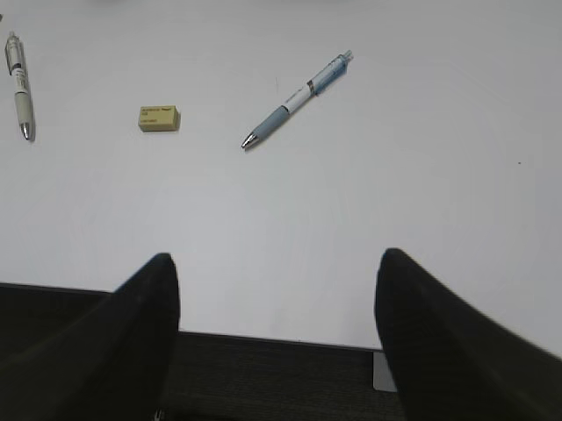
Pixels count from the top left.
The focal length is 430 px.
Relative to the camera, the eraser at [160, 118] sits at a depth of 386 mm.
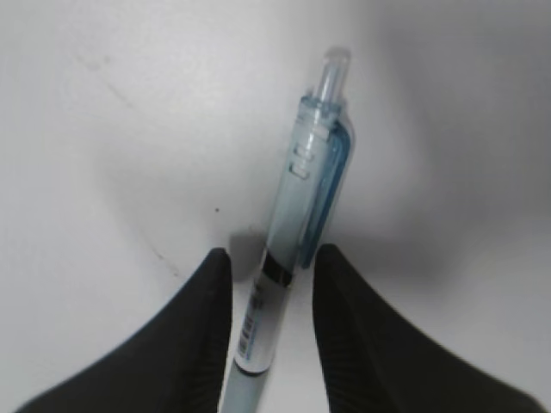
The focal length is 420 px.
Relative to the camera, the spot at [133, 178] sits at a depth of 117 mm.
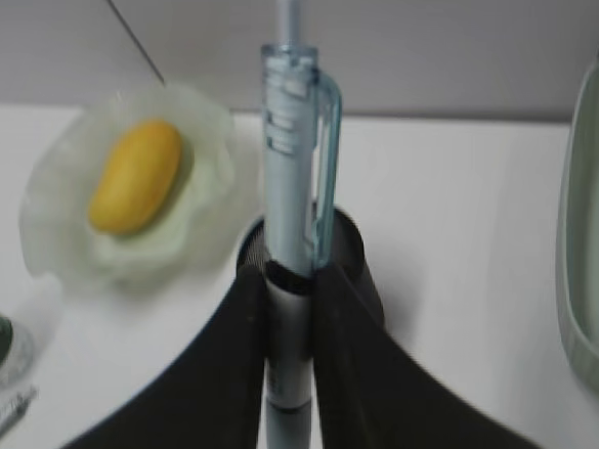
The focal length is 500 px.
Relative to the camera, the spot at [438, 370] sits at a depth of 350 mm.
